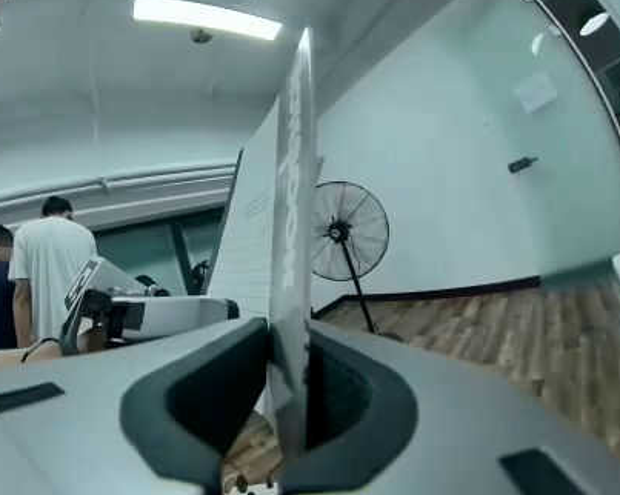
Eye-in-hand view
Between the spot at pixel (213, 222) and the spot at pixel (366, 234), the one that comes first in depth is the spot at pixel (366, 234).
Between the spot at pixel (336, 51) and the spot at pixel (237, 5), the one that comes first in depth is the spot at pixel (237, 5).
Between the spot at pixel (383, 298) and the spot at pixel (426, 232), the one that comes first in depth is the spot at pixel (426, 232).
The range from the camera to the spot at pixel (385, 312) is 8.3 ft.
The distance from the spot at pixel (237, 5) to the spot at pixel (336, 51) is 4.5 ft.
